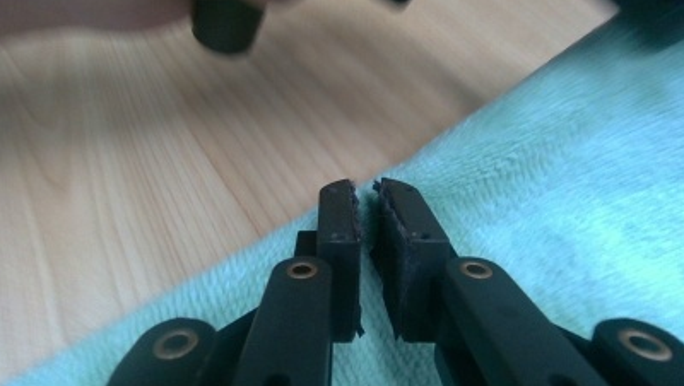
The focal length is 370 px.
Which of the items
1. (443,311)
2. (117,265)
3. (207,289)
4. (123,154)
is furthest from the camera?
(123,154)

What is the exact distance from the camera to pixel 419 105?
0.474 feet

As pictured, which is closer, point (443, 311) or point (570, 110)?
point (443, 311)

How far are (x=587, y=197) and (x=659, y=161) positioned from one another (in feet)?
0.069

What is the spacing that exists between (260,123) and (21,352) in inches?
4.30

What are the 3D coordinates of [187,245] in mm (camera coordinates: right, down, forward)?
(-53, 18, 126)

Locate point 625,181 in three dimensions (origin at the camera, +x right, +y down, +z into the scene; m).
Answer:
(0.072, -0.003, 0.096)

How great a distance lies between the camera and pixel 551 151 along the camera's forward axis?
0.102 meters

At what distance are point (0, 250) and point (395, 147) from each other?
0.150 metres

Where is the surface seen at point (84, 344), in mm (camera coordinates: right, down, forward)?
(-72, 43, 103)

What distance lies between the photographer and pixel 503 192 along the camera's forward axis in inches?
3.95

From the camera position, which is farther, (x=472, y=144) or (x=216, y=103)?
(x=216, y=103)

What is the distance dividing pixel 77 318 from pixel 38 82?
0.132 meters

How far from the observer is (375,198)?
10.6 centimetres

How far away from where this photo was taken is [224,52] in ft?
0.459

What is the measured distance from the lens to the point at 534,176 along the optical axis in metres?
0.100

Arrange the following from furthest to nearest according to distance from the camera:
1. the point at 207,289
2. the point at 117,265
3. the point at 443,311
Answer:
the point at 117,265
the point at 207,289
the point at 443,311

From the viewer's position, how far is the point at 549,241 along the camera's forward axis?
9.2cm

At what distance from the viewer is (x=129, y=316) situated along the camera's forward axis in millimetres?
115

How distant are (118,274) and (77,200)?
0.040 metres

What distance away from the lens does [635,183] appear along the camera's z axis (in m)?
0.095

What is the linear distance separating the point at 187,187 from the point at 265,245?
4.7 centimetres

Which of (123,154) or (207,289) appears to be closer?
(207,289)
